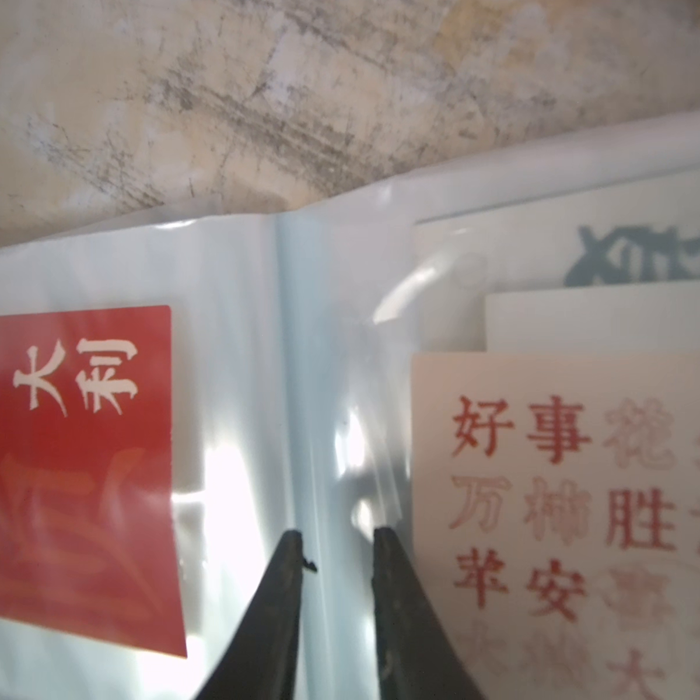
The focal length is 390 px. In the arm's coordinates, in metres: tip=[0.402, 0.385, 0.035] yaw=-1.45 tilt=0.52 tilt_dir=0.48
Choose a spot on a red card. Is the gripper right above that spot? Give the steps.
Red card: pixel (9, 416)
Where the gripper would land: (341, 550)
Gap right in the picture: about -0.105 m
Gap up in the picture: about 0.026 m
Picture right, in the arm's axes = (cos(yaw), sin(yaw)) = (cos(-1.45), sin(-1.45)) = (0.121, -0.993)
Picture up, in the arm's axes = (-sin(yaw), cos(yaw)) = (0.993, 0.121)
Move = gap right * picture right + gap up * picture up = -0.105 * (0.121, -0.993) + 0.026 * (0.993, 0.121) = (0.013, 0.107) m
Goal = tip + move = (0.402, 0.385) + (0.013, 0.107) = (0.415, 0.492) m
Length of the move = sqrt(0.013^2 + 0.107^2) = 0.108 m
Lined up (within 0.02 m)? 0.108 >= 0.02, so no
